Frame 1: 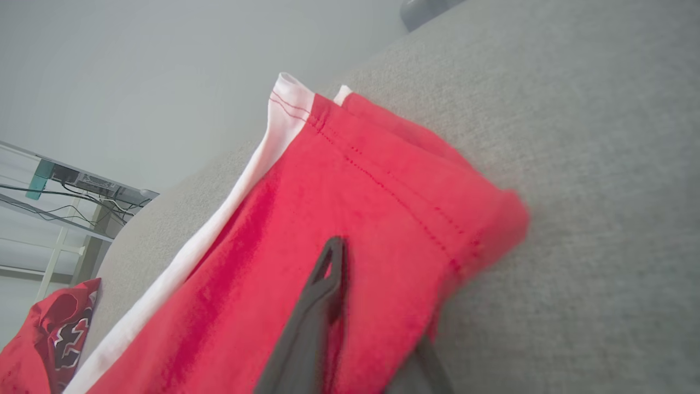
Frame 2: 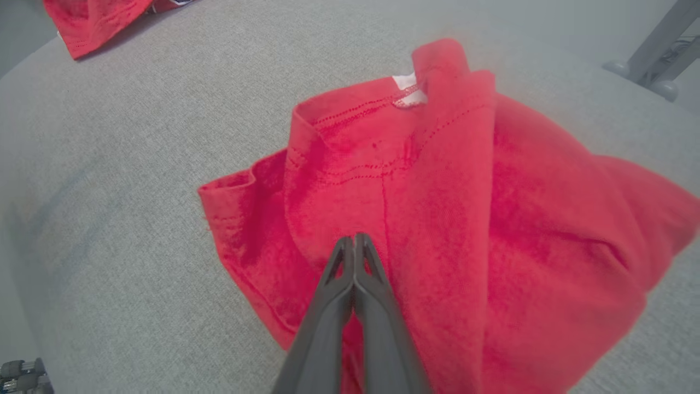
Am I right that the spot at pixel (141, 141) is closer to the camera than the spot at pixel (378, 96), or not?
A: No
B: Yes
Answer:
A
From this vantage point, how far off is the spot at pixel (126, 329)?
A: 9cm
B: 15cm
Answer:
B
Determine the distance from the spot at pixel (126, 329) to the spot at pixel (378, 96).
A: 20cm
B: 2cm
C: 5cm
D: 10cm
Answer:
A
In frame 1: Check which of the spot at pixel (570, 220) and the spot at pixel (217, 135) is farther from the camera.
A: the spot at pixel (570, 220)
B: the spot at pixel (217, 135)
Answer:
B
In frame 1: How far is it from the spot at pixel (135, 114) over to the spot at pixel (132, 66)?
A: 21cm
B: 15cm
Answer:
B
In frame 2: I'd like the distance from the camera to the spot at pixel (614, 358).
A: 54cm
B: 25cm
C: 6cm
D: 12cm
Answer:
D
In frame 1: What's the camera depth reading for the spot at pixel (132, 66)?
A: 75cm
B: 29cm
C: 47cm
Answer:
C
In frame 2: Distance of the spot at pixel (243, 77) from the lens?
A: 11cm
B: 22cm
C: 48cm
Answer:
B
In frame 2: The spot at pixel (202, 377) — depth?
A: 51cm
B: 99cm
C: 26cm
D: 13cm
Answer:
D
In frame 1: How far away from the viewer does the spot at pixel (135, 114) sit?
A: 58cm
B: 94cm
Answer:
A
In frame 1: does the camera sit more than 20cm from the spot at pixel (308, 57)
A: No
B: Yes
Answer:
B
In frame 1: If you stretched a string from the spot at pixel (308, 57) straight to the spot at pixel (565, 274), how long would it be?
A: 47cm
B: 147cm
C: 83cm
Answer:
A
